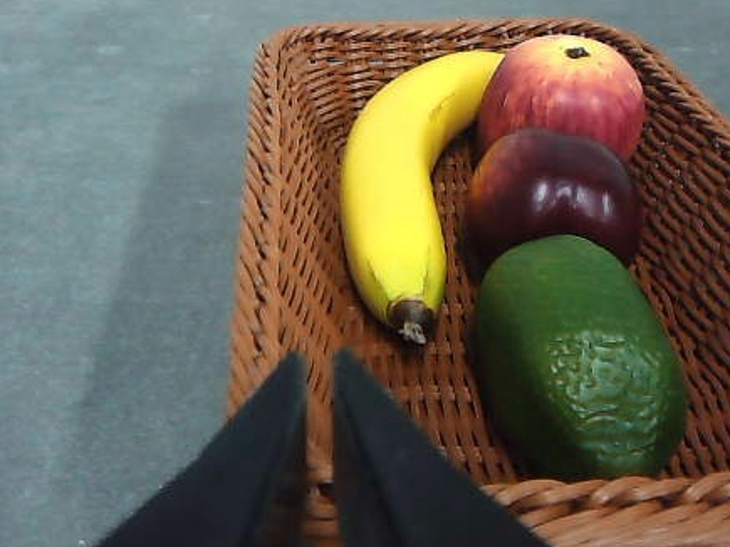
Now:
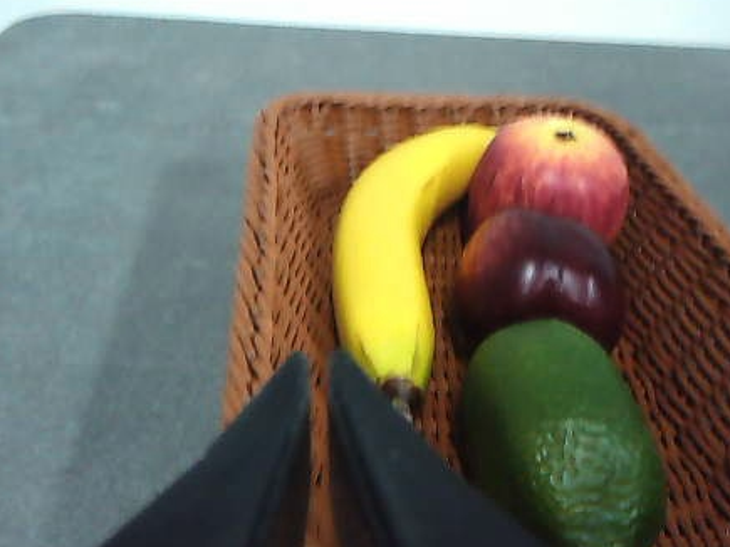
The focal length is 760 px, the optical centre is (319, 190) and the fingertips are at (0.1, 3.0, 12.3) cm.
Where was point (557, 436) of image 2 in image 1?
[573, 348]
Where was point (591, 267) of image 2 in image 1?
[606, 183]
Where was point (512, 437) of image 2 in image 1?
[526, 350]
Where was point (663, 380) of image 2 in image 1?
[682, 295]
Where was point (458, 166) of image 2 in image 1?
[467, 90]
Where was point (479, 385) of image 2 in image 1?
[492, 301]
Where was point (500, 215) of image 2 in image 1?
[511, 135]
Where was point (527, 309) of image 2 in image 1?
[541, 226]
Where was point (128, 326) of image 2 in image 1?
[137, 263]
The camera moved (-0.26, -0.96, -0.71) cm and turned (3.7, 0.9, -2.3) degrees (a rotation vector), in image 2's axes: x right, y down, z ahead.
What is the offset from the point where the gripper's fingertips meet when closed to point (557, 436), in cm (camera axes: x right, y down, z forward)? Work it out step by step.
Match in image 1: (573, 348)
Lens distortion: small
Without the rotation = (573, 348) rotated by (-3.7, -0.9, 2.3) degrees = (556, 409)
Parallax in y = 409 - 436 = -27 px
Pixels from centre = 409 - 190 = 219 px
Depth = (focal length · move down - pixels from centre · move ahead) / parallax = (760 · (-0.96) - 219 · (-0.71)) / (-27) = (-729.6 - (-155.49)) / (-27) = -574.11 / (-27) = 21.3 cm
Right of the camera = (x - centre x) · depth / focal length = (557 - 319) · 21.3 / 760 = 6.7 cm
Down from the camera = (y - centre y) · depth / focal length = (436 - 190) · 21.3 / 760 = 6.9 cm
From the fingertips = (right, down, depth) - fingertips = (6.7, 6.9, 21.3) - (0.1, 3.0, 12.3) = (6.6, 3.9, 9.0) cm
Would closing now pinch that exact spot? no
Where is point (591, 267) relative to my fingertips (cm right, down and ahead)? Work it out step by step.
Match in image 1: (606, 183)
Lens distortion: small
Without the rotation = (606, 183) rotated by (-3.7, -0.9, 2.3) degrees = (592, 243)
Parallax in y = 243 - 267 = -24 px
Pixels from centre = 243 - 190 = 53 px
Depth = (focal length · move down - pixels from centre · move ahead) / parallax = (760 · (-0.96) - 53 · (-0.71)) / (-24) = (-729.6 - (-37.63)) / (-24) = -691.97 / (-24) = 28.8 cm
Right of the camera = (x - centre x) · depth / focal length = (591 - 319) · 28.8 / 760 = 10.3 cm
Down from the camera = (y - centre y) · depth / focal length = (267 - 190) · 28.8 / 760 = 2.9 cm
From the fingertips = (right, down, depth) - fingertips = (10.3, 2.9, 28.8) - (0.1, 3.0, 12.3) = (10.2, -0.1, 16.5) cm
Would closing now pinch that exact spot? no
